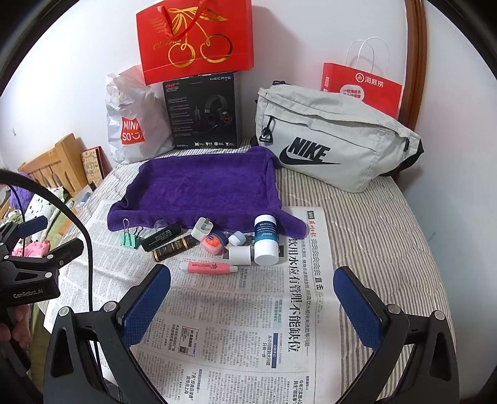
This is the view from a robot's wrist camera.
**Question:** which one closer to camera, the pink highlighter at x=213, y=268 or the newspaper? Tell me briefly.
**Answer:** The newspaper is closer.

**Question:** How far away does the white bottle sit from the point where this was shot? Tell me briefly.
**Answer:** Maybe 26.6 cm.

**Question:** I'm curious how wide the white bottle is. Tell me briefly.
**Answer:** Probably around 3.4 cm.

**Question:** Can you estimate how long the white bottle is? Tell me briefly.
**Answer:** Probably 8.1 cm.

